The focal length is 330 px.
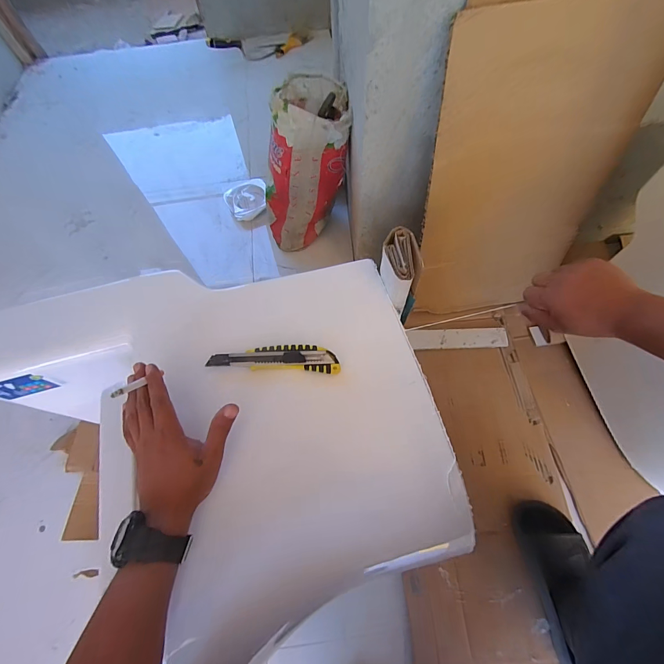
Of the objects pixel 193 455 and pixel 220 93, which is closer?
pixel 193 455

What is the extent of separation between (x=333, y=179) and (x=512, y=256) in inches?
17.60

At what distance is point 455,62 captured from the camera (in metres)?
0.441

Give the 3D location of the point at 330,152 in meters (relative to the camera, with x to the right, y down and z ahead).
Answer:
(-0.003, -0.390, 0.717)

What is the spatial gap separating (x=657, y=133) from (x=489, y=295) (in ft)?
1.377

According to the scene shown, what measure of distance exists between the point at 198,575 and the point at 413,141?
72.3 centimetres

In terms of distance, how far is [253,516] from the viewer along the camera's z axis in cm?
44.7

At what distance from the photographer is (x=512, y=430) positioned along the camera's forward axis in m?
0.714

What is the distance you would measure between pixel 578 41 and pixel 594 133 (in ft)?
0.479

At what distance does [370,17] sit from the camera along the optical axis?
1.377ft

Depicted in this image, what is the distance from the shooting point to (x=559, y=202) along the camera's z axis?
2.093 ft

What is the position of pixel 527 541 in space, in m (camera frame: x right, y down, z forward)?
(0.366, 0.392, 0.619)

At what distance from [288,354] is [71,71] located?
1.842m

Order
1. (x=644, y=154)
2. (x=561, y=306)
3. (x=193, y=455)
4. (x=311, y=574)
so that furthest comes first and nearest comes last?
(x=644, y=154) > (x=311, y=574) > (x=561, y=306) > (x=193, y=455)

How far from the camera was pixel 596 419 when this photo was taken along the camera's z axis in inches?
27.75

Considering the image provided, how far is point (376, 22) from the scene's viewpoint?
425mm

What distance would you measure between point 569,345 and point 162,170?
51.36 inches

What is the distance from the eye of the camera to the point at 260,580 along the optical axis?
17.19 inches

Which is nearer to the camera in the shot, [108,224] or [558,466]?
[558,466]

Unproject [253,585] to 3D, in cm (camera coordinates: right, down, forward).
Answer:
(-10.2, 33.0, 43.0)

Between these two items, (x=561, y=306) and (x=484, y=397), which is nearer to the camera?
(x=561, y=306)

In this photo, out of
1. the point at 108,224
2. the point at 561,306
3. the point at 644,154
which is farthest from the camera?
the point at 108,224

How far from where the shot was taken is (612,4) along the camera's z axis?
1.402ft
